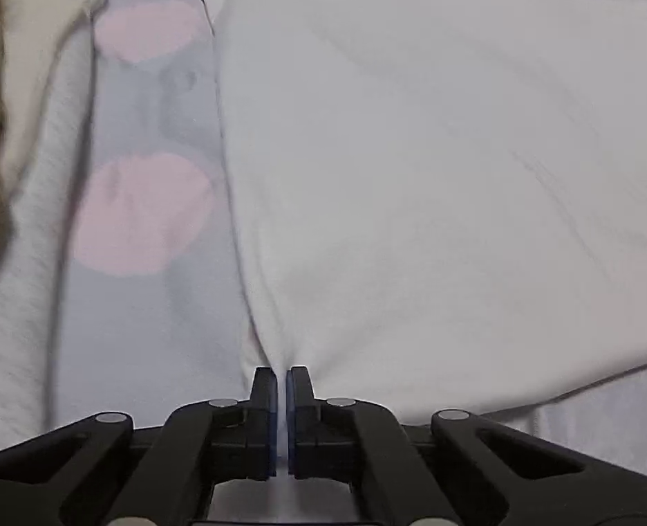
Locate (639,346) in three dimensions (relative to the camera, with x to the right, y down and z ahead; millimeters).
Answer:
(140, 37, 192)

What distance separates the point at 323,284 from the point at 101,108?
169mm

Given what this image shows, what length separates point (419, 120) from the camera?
235 millimetres

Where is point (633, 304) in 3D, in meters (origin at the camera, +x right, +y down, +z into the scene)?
(0.143, 0.019, 0.204)

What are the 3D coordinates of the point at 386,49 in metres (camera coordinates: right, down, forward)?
(0.037, -0.119, 0.268)

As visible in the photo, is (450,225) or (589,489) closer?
(589,489)

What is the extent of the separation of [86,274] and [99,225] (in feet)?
0.086

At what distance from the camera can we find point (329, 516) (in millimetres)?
161

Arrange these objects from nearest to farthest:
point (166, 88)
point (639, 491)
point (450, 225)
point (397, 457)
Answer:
point (639, 491) < point (397, 457) < point (450, 225) < point (166, 88)

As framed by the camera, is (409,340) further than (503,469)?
Yes

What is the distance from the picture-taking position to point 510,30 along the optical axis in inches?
11.83

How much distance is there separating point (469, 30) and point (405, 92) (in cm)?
9.2

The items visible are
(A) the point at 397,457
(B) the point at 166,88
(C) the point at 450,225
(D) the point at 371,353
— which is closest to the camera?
(A) the point at 397,457

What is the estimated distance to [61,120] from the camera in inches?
8.43

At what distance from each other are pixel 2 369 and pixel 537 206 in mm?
231

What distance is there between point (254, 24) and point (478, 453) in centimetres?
26.3

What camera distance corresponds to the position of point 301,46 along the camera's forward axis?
26.4 centimetres

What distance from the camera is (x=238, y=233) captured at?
20.0 centimetres

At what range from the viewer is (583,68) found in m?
0.294

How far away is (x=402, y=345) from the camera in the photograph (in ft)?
0.591

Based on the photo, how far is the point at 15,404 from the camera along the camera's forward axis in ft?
0.508

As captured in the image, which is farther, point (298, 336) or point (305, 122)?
point (305, 122)

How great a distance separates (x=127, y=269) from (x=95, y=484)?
0.144 m
